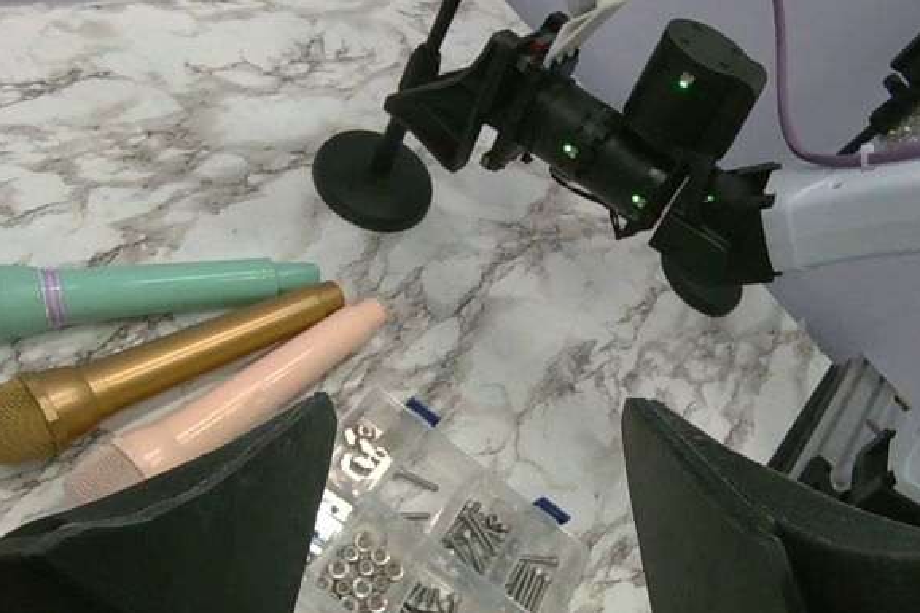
Operator: Is the green microphone at (x=35, y=298) closer to the left or right edge of the photo?
(a) left (b) right
Robot: a
Operator: If the image were mirrored left-to-right, which side would the pink microphone at (x=276, y=378) be on relative to the green microphone at (x=35, y=298), left or right?
(a) left (b) right
Robot: a
